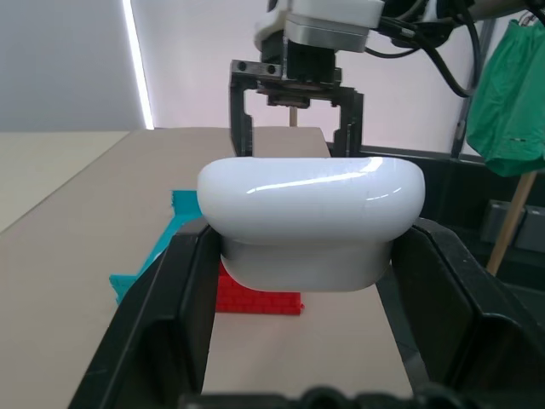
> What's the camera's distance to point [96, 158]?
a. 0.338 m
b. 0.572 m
b.
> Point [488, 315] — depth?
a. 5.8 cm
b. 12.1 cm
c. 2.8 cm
a.
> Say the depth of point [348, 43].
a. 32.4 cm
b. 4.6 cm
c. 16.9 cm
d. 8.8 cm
c.
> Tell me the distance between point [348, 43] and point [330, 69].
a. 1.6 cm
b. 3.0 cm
b.
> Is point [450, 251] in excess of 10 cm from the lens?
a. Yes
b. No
b.
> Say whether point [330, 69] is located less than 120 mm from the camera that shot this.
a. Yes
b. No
b.
